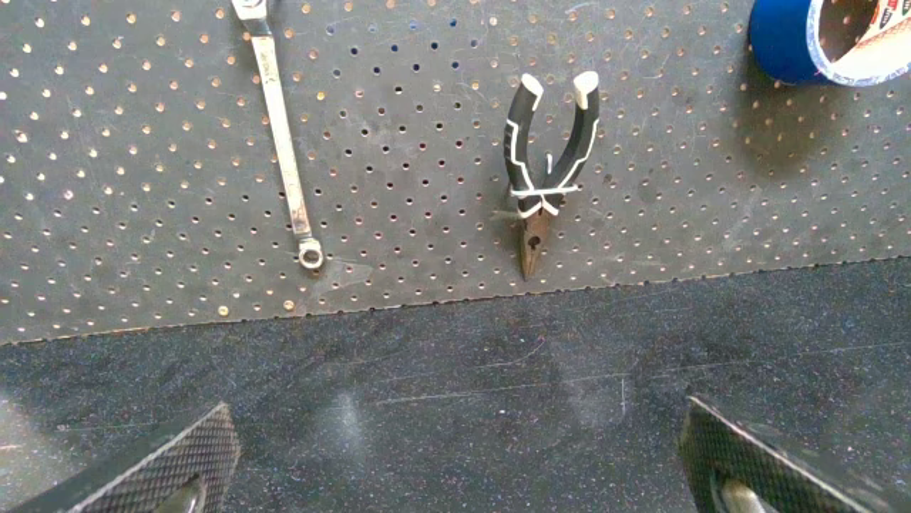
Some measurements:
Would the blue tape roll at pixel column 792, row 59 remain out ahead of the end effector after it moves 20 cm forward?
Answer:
Yes.
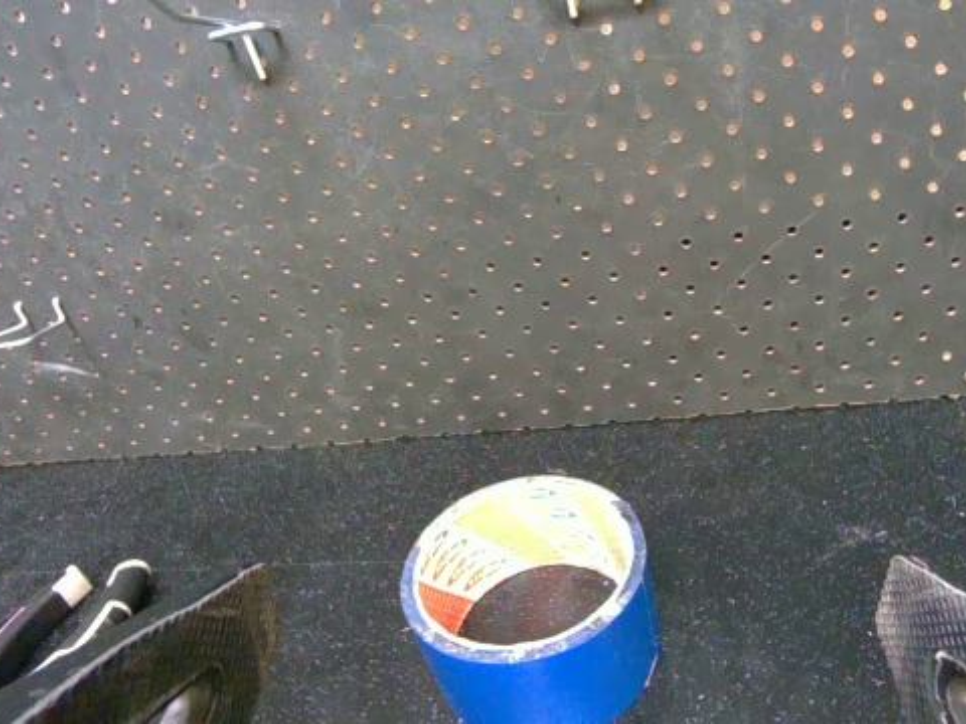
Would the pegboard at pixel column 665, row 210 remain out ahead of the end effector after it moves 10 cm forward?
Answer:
Yes.
